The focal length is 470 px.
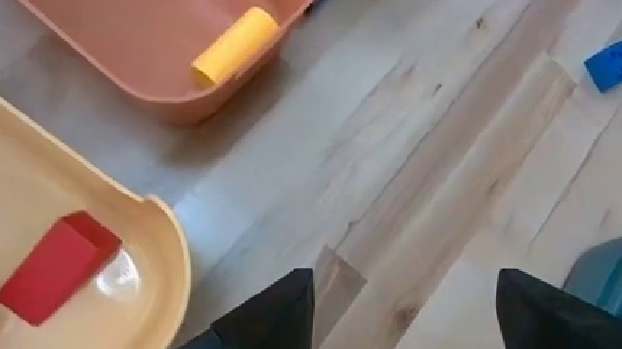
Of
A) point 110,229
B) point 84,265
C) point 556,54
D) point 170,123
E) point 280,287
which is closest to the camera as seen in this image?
point 280,287

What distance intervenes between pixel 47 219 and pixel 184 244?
5.76 inches

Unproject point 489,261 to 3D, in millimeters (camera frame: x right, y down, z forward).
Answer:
(137, 67, 345)

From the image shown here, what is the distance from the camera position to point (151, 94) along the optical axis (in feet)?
1.058

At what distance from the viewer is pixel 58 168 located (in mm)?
280

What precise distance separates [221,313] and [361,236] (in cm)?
10.7

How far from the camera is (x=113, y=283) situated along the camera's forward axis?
290 millimetres

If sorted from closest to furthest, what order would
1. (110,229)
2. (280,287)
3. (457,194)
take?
(280,287) → (110,229) → (457,194)

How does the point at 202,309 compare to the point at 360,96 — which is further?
the point at 360,96

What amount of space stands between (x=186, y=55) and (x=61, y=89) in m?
0.079

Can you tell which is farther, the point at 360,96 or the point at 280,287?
the point at 360,96

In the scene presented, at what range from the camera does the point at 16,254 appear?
0.285 m

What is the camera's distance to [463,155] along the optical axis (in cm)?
36.2

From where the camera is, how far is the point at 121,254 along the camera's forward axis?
0.294 metres

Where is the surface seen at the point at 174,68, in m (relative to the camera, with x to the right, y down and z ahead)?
(-0.089, -0.070, 0.331)

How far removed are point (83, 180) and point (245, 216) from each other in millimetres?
97

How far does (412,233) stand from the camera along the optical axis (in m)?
0.338

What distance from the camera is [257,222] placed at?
1.045ft

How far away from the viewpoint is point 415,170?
0.351 meters

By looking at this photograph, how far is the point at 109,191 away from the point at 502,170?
28.1 cm

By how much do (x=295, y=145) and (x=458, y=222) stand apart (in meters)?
0.136

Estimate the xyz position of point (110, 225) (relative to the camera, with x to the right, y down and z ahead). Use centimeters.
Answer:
(-11.8, 3.1, 29.3)

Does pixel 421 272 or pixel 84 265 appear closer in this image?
pixel 84 265
